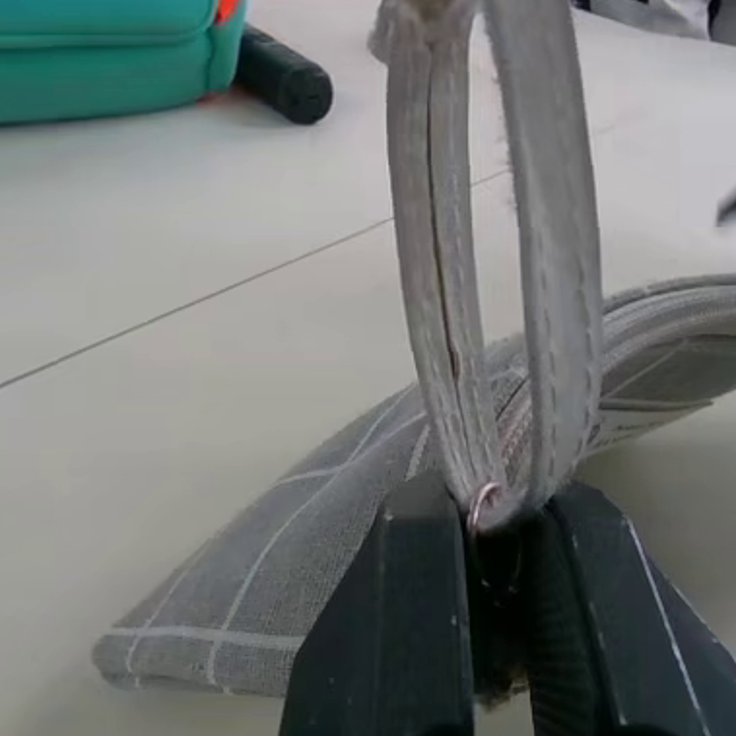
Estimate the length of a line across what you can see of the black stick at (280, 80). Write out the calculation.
Real span ≈ 3.5 cm
Endpoints: (266, 104), (297, 53)
Span in the image = √((297 - 266)² + (104 - 53)²) = 60 px
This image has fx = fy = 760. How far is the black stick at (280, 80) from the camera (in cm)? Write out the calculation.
Depth = focal length × real span / span in the image = 760 × 3.5 / 60 = 44.3 cm
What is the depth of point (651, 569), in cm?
6.8
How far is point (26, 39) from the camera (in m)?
0.354
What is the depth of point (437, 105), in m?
0.089
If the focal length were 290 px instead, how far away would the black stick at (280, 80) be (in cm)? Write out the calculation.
Depth = focal length × real span / span in the image = 290 × 3.5 / 60 = 16.9 cm
